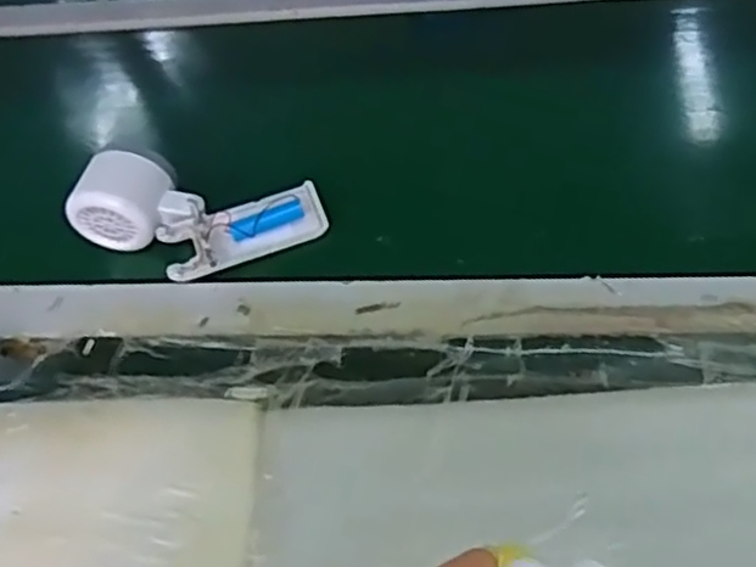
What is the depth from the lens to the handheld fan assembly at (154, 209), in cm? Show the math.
Opposite edges: (67, 196), (319, 237)
Physical span across the view ≈ 17.1 cm
Span in pixels = √((319 - 67)² + (237 - 196)²) = 255 px
Focal length ≈ 770 px
Depth = focal length × physical span / span in pixels = 770 × 17.1 / 255 = 51.6 cm
